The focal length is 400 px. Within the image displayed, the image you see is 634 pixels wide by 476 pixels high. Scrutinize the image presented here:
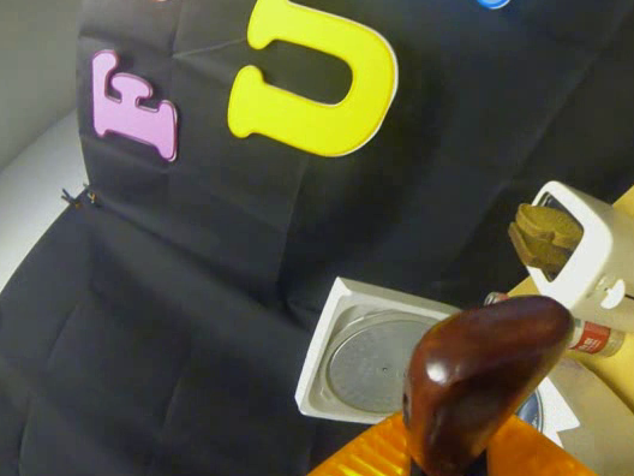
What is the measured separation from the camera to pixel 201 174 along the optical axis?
2.695 ft

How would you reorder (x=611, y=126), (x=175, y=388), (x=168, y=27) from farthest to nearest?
(x=175, y=388), (x=168, y=27), (x=611, y=126)

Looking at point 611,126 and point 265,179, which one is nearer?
point 611,126

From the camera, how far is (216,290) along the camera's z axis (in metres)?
1.02

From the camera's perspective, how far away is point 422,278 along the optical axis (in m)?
0.77

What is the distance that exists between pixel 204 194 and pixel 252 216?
136 millimetres

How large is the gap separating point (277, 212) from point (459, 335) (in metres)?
0.74

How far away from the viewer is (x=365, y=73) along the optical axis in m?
0.52

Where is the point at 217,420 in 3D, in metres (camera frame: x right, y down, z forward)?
(-0.288, 0.500, 0.858)

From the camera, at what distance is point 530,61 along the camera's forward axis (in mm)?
429

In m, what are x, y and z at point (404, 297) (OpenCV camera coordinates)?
(0.098, 0.078, 0.434)

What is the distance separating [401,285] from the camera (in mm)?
810

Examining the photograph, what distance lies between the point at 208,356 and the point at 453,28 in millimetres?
948

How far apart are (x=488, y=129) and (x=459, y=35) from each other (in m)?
0.17

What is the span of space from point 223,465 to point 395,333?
708 millimetres

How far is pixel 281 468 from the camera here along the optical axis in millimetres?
797

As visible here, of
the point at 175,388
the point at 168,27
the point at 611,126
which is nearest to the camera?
the point at 611,126

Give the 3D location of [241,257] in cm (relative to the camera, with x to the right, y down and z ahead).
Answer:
(-19.2, 5.5, 96.4)

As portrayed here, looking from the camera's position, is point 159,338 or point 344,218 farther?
point 159,338

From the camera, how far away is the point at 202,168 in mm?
807

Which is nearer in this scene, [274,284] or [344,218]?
[344,218]

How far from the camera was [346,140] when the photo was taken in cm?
60.2

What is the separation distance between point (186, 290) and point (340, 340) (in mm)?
688
